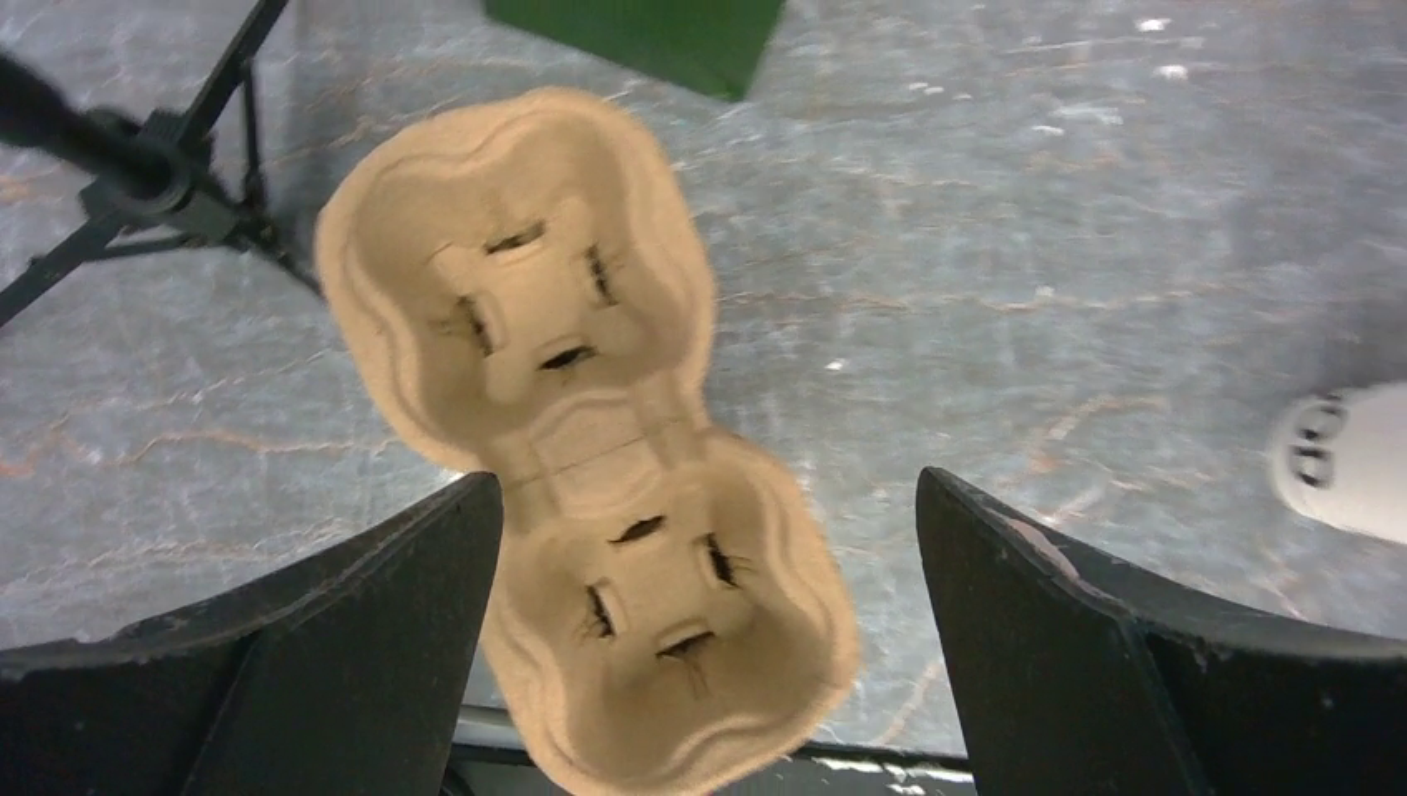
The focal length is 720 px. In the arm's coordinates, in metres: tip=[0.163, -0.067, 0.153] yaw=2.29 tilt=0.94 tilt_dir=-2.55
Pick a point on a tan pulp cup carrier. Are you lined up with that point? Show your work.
Tan pulp cup carrier: pixel (581, 431)
Spot straight below the gripper: (669, 472)
Offset right in the picture: about -0.026 m
Offset up in the picture: about 0.012 m
Picture right, in the arm's axes = (cos(yaw), sin(yaw)) = (cos(2.29), sin(2.29)) = (-0.659, 0.752)
Picture up, in the arm's axes = (-sin(yaw), cos(yaw)) = (-0.752, -0.659)
Move = offset right * picture right + offset up * picture up = -0.026 * (-0.659, 0.752) + 0.012 * (-0.752, -0.659) = (0.008, -0.027) m
Target = tip + move = (0.163, -0.067) + (0.008, -0.027) = (0.171, -0.094) m
Length of the move = sqrt(0.008^2 + (-0.027)^2) = 0.028 m
Lined up (within 0.02 m)? 0.028 >= 0.02, so no
